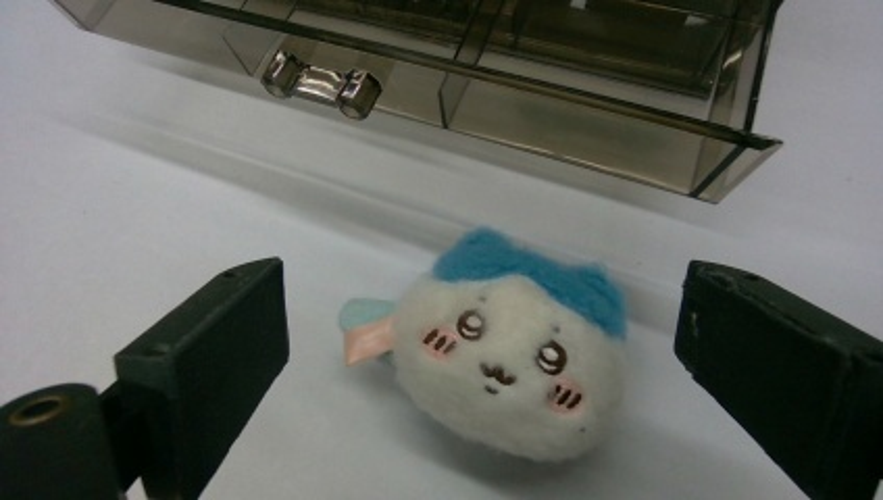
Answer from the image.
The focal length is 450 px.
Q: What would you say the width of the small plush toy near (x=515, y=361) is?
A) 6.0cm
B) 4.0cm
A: A)
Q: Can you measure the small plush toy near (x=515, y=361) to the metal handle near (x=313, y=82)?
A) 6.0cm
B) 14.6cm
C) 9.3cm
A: C)
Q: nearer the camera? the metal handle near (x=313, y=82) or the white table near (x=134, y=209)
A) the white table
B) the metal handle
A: B)
